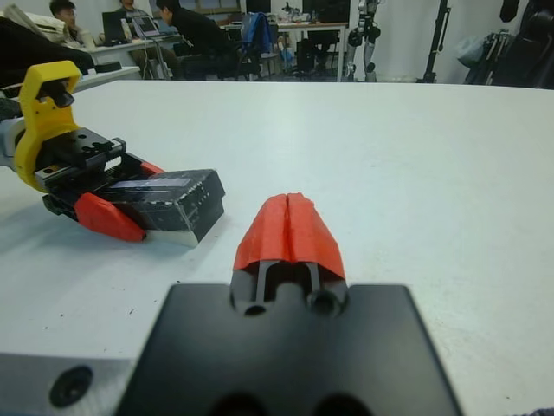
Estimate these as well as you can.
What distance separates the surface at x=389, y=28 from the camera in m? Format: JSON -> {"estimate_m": 2.054}
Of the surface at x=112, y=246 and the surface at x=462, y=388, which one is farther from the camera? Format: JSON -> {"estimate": "surface at x=112, y=246"}
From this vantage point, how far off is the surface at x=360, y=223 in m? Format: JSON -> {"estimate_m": 0.218}
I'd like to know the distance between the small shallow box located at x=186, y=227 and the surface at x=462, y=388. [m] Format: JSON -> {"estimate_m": 0.189}
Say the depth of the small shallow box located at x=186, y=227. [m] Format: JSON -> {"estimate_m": 0.194}
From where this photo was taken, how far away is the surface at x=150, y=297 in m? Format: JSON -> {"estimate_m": 0.167}
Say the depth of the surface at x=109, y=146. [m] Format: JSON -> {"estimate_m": 0.222}
